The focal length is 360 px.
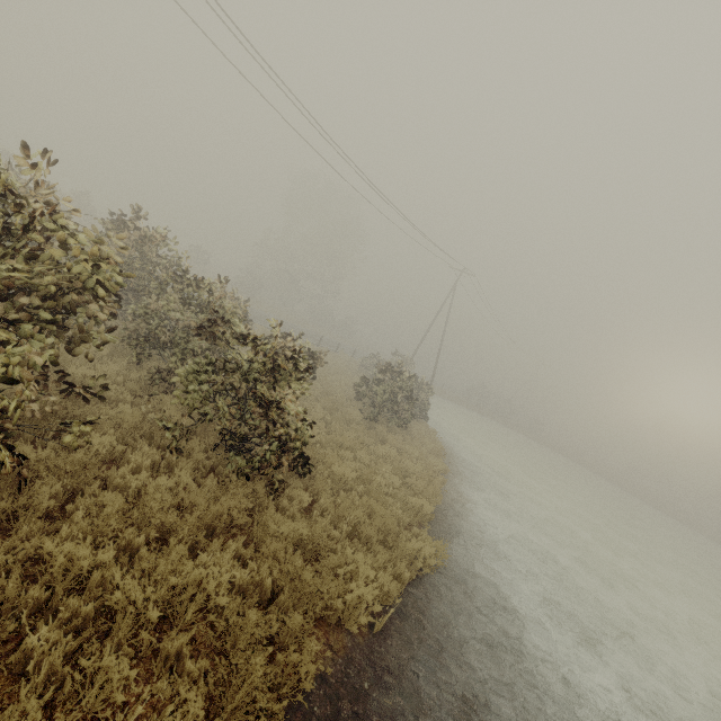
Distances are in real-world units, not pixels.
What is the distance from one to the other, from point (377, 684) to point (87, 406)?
6.40m

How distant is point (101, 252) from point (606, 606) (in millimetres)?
14702

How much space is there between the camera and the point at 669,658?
9414 mm

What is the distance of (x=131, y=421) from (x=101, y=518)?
244cm

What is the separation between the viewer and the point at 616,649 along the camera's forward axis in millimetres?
8445

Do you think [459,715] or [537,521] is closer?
[459,715]

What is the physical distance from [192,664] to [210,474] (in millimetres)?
3232

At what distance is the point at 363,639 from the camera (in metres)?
5.08

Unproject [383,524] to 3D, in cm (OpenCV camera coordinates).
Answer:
(46, 325, 716)

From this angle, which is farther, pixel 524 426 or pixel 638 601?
pixel 524 426

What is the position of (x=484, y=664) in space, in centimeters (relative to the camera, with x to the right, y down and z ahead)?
(202, 492, 584)

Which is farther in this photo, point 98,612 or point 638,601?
point 638,601

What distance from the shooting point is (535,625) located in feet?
25.0

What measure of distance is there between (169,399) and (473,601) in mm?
7587

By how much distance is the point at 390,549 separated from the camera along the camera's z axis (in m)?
7.43

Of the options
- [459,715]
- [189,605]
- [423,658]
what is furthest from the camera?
[423,658]

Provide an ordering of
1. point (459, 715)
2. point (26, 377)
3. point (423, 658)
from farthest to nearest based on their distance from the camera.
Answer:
point (423, 658)
point (459, 715)
point (26, 377)

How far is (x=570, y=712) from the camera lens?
19.0 ft

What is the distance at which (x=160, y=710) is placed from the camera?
10.8 feet

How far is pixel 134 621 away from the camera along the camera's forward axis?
3.50 metres

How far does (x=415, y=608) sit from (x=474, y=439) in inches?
886

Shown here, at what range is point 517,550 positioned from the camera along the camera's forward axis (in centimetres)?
1101

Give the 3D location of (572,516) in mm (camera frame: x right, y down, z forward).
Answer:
(11478, 8433, 19484)
